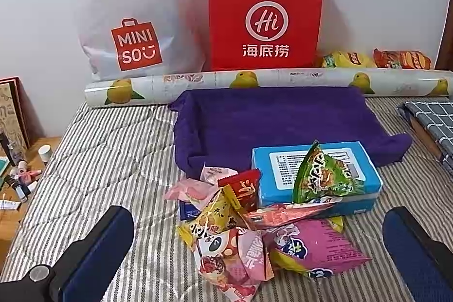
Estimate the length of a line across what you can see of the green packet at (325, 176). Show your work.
Physical size ≈ 5.7 cm
Edges: (320, 146), (329, 197)
Apparent size = √((329 - 320)² + (197 - 146)²) = 52 px
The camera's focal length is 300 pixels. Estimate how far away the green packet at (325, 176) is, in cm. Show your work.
Distance from the camera = focal length × physical size / apparent size = 300 × 5.7 / 52 = 32.9 cm
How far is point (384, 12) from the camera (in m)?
0.716
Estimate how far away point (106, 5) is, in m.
0.471
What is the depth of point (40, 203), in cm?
34.8
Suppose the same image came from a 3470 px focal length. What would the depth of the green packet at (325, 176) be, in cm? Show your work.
Distance from the camera = focal length × physical size / apparent size = 3470 × 5.7 / 52 = 380.4 cm
